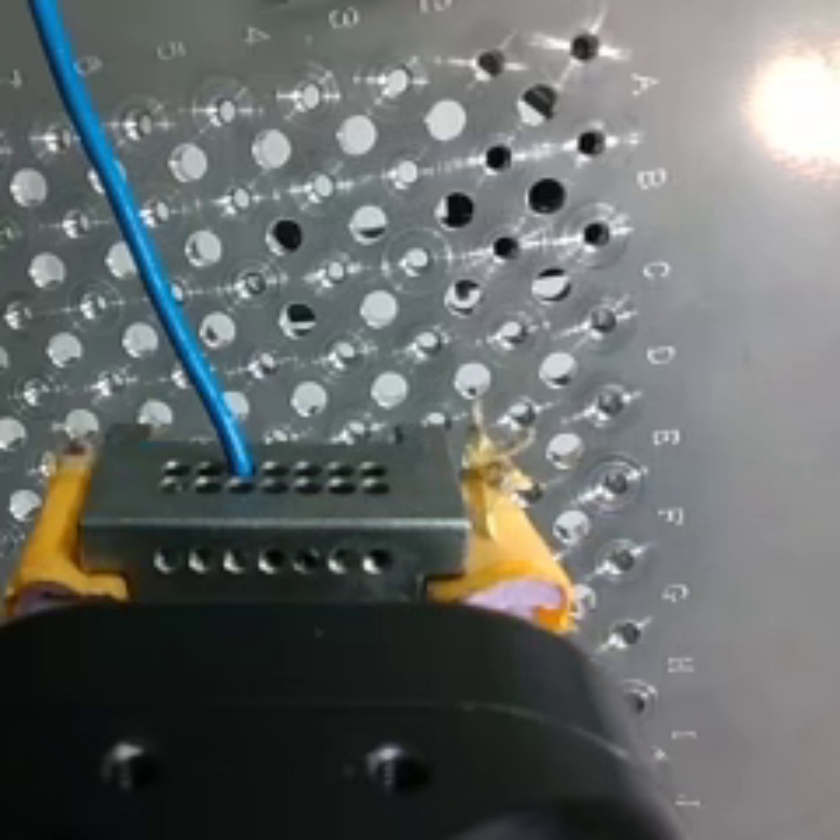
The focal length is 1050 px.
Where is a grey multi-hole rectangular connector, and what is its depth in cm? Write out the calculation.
Position in the image: (341, 526)
Endpoints: (85, 514), (463, 514)
Size in pixels = 463 - 85 = 378 px
Actual size ~ 4.2 cm
Depth = focal length * actual size / size in pixels = 1050 * 4.2 / 378 = 11.7 cm
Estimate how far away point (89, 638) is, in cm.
8.5
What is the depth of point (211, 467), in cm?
12.4
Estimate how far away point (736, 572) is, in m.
0.258
